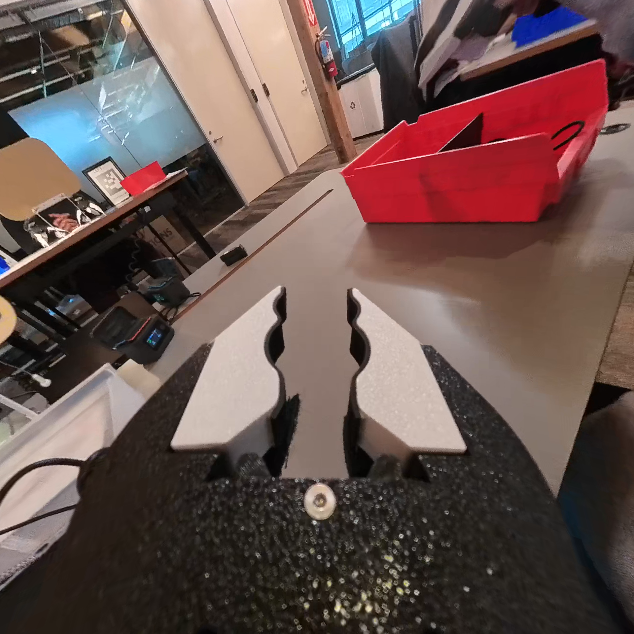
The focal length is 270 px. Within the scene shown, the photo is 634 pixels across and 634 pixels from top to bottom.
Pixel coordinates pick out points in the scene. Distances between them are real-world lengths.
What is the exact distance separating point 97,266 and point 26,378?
1.288 metres

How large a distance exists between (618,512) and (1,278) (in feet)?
6.242

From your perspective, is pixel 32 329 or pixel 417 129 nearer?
pixel 417 129

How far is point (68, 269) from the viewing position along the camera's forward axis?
1.366 meters

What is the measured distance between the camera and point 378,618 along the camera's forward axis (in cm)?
3.8

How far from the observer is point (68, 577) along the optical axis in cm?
4.4

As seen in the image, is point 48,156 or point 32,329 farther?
point 32,329

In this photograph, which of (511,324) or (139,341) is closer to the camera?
(511,324)

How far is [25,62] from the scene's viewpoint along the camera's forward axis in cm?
246.5

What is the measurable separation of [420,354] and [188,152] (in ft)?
14.470

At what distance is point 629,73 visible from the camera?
3.974ft

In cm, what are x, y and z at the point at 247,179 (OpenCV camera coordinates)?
(-107.3, -210.8, 408.7)

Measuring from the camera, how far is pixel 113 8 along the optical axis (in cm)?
276.3

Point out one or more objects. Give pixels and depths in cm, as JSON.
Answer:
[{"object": "grey table", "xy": [446, 308], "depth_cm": 28.9}]

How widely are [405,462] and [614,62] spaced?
2.063 meters

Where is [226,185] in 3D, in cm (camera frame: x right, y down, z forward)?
(-134.1, -195.1, 393.5)

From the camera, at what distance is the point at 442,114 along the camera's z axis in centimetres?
47.1

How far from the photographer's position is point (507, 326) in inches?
9.67
